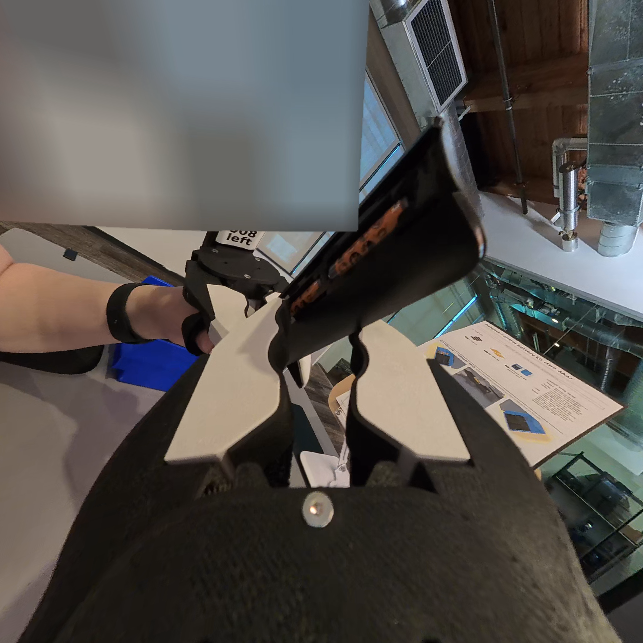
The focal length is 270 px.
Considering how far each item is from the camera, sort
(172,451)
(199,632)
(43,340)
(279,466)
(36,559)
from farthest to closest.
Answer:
(279,466) → (43,340) → (36,559) → (172,451) → (199,632)

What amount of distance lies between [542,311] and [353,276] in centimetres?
489.5

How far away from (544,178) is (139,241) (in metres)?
4.283

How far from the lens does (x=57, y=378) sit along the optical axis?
35.5 centimetres

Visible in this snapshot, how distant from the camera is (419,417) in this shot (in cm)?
7.2

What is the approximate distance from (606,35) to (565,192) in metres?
1.035

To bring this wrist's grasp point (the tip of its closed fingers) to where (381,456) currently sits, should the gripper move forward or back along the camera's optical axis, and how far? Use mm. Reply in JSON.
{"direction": "back", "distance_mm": 77}

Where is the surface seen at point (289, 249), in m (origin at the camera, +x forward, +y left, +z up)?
(3.288, 0.394, 0.876)

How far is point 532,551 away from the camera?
4.8cm

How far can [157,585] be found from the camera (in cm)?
4.1

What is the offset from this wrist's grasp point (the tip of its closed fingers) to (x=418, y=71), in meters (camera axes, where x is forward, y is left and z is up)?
(1.865, -0.724, 1.859)

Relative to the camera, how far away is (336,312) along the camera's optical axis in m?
0.108

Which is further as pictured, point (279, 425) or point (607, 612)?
point (607, 612)

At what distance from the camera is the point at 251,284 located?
9.07 inches

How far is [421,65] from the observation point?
6.441 feet

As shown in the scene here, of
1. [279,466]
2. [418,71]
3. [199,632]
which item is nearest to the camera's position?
[199,632]

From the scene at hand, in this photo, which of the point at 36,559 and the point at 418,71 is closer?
the point at 36,559

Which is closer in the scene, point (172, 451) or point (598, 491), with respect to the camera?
point (172, 451)

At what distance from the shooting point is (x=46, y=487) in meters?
0.265

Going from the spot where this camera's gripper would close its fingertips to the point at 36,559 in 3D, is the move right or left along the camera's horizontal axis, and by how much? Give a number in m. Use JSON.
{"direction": "left", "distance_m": 0.237}

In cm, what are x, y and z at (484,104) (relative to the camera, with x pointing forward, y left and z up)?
(243.9, -147.6, 196.0)

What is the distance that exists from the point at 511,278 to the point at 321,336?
4.355 metres

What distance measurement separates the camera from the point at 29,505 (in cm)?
24.7

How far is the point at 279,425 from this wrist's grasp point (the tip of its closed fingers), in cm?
8.1

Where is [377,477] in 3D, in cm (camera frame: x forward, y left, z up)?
(5.8, -1.2, -3.4)

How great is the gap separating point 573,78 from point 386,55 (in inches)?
60.35

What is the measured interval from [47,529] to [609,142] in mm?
2702
